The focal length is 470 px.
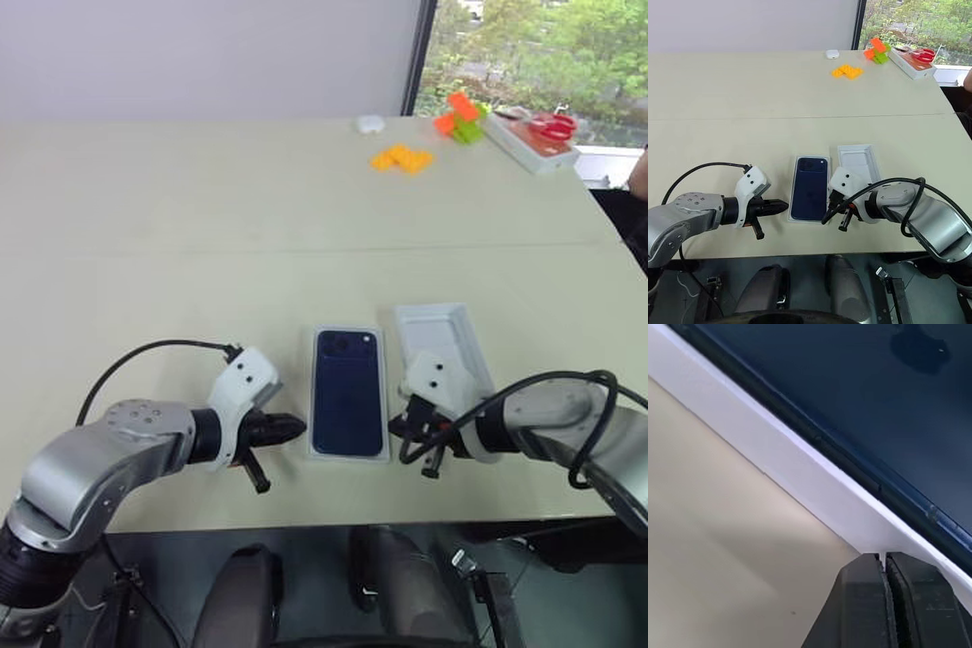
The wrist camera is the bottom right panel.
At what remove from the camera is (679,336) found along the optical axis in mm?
104

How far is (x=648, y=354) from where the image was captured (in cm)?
11.2

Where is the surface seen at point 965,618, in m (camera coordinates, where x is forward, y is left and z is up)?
(0.069, -0.024, -0.020)

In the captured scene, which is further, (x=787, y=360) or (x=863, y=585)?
(x=787, y=360)

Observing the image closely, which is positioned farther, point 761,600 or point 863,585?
point 761,600

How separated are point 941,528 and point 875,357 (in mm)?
43

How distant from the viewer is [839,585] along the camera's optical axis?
0.262 feet

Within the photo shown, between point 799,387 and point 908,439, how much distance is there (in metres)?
0.026

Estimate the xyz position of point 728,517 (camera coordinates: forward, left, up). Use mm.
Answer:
(111, 19, -7)

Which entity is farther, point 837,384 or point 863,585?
point 837,384

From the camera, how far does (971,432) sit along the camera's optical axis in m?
0.108

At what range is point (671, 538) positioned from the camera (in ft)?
0.344

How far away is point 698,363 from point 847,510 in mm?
44

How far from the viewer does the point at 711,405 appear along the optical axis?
0.356 ft

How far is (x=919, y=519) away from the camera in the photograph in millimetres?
95

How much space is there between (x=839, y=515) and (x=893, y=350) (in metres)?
0.042

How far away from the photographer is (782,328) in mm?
105

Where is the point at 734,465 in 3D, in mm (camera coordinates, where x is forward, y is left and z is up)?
(115, 18, 5)

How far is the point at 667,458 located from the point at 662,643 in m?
0.043

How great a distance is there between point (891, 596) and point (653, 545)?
54 millimetres

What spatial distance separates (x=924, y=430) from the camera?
0.341 ft
